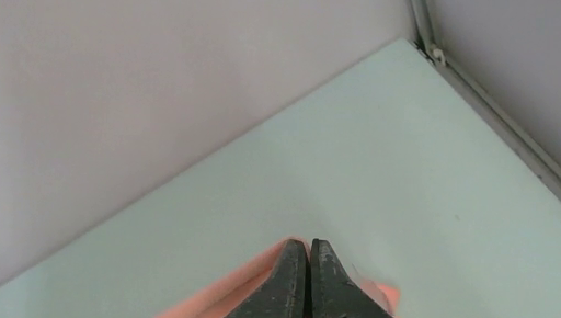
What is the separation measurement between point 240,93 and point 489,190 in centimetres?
38.7

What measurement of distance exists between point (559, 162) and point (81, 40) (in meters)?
0.61

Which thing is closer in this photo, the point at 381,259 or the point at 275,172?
the point at 381,259

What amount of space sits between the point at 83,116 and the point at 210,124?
0.598ft

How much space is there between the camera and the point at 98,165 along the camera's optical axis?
74.0 cm

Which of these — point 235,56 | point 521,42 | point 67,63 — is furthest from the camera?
point 235,56

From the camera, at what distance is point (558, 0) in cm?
42.0

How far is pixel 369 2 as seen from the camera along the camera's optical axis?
27.74 inches

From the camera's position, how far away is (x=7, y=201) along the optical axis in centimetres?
72.9

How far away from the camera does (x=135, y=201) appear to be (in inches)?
31.91

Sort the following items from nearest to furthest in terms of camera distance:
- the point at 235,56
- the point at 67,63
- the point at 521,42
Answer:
the point at 521,42 < the point at 67,63 < the point at 235,56

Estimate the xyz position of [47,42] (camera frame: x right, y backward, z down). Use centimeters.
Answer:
(-27.9, -59.7, -13.9)

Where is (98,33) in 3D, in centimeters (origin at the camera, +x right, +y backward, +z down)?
(-22.4, -60.9, -15.3)

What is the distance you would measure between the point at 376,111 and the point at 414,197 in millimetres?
162

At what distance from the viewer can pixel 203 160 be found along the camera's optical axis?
0.80 m

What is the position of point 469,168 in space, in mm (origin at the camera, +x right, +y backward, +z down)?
(238, -577, 12)

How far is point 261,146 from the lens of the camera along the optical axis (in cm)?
75.3

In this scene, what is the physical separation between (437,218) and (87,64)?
48.4 centimetres

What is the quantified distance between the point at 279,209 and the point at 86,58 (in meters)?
0.32

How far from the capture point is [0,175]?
69.7 centimetres

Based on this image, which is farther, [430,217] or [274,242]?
[274,242]

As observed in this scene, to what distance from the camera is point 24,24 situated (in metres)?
0.57

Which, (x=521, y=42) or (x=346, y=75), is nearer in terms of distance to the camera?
(x=521, y=42)
